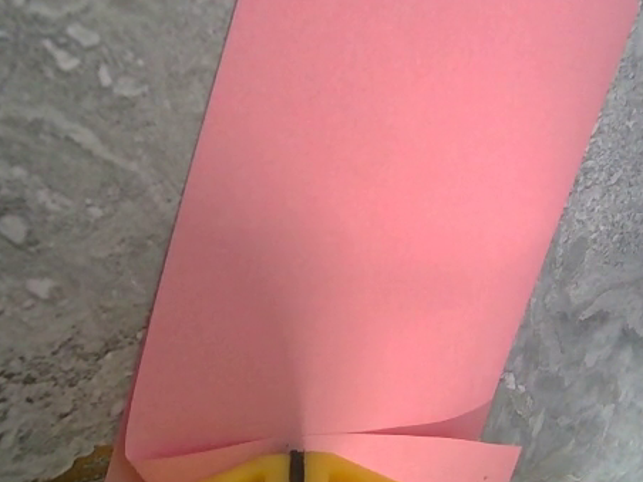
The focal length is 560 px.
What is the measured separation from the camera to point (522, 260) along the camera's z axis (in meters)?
0.125

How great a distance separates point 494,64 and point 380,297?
1.73 inches

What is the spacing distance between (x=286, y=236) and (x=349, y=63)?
0.081 feet

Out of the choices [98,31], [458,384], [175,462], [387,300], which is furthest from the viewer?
[458,384]

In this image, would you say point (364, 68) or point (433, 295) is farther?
point (433, 295)

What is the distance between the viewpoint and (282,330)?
0.082 meters

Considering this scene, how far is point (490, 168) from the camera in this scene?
0.347ft

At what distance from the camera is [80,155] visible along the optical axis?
0.183 ft

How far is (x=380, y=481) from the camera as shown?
0.078 meters

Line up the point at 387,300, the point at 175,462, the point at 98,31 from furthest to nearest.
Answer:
the point at 387,300, the point at 175,462, the point at 98,31

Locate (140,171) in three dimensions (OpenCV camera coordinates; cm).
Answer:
(-2.0, -0.8, 6.1)

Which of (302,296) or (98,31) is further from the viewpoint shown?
(302,296)

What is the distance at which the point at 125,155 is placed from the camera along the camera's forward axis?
59 mm

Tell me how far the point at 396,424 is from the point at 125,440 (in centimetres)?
5.7

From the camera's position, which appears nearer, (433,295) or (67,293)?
(67,293)

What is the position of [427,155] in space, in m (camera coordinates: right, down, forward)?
(0.017, -0.014, 0.093)

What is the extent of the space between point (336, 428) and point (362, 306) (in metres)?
0.023

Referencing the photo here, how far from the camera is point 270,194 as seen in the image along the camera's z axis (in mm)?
74

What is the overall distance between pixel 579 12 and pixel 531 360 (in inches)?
3.21

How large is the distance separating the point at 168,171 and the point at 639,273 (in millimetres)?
169

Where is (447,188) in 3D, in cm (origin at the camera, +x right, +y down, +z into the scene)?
(2.2, -0.9, 9.9)

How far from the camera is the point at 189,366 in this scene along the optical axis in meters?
0.072

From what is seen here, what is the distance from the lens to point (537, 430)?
16.3cm
